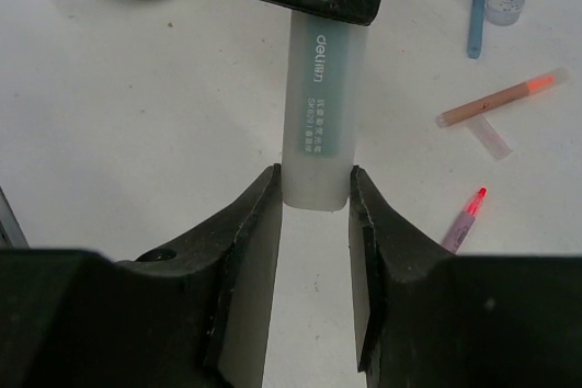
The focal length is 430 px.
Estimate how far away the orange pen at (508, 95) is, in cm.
38.0
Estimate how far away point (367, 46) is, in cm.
40.7
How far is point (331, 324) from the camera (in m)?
0.295
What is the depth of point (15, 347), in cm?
3.0
